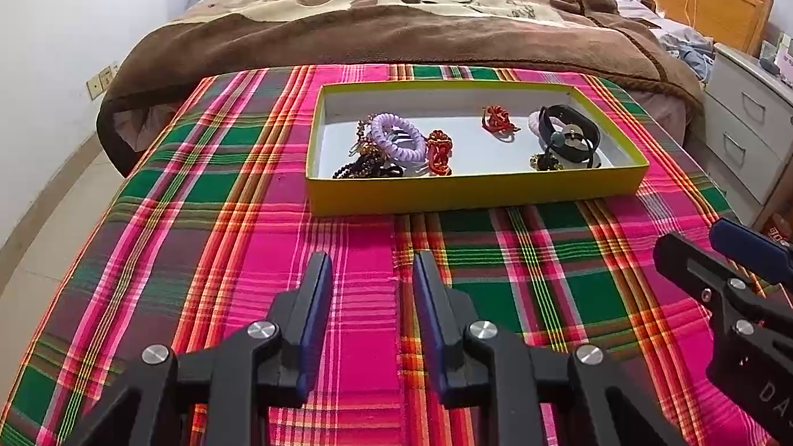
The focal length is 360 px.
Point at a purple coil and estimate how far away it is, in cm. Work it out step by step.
Location: (384, 122)
Edges: (376, 116), (422, 162)
Size in the image = √((422 - 376)² + (162 - 116)²) = 65 px
Real size ≈ 5.3 cm
Depth = focal length · real size / size in the image = 360 · 5.3 / 65 = 29.4 cm
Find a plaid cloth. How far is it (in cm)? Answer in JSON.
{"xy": [210, 229], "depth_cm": 23.3}
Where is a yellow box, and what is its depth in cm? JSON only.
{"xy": [510, 181], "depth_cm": 23.3}
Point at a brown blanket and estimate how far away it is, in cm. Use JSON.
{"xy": [510, 20], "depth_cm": 92.6}
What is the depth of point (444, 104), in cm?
35.9
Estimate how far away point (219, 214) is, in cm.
24.6
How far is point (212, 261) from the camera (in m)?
0.210
